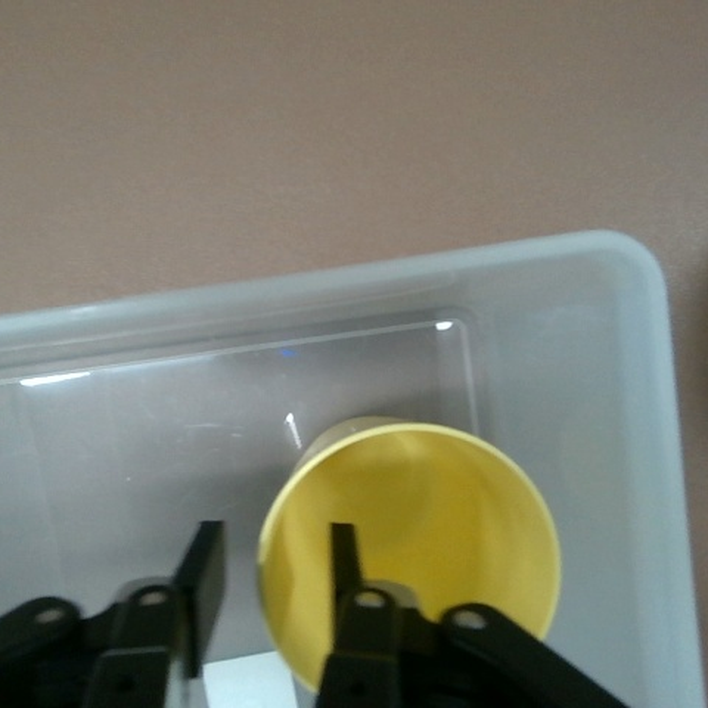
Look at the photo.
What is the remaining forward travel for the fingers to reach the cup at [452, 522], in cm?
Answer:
roughly 4.2 cm
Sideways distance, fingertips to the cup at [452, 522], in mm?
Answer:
right 61 mm
